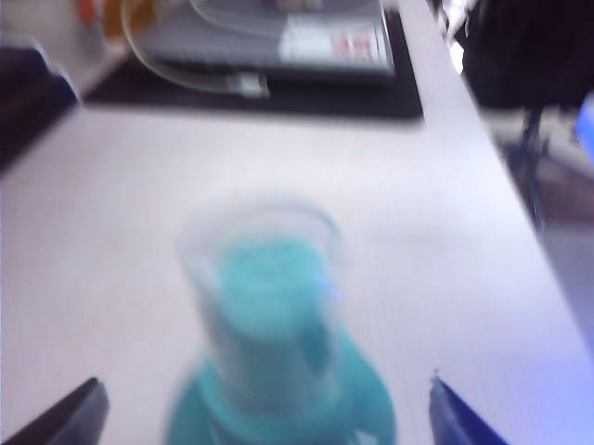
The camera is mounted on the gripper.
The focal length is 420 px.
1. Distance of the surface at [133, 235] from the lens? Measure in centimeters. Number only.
21.8
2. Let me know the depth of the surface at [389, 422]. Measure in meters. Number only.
0.150
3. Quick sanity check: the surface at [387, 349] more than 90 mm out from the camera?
Yes.
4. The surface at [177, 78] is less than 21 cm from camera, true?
No.
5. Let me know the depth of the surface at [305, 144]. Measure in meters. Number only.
0.286
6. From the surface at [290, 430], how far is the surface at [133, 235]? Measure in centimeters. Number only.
12.8
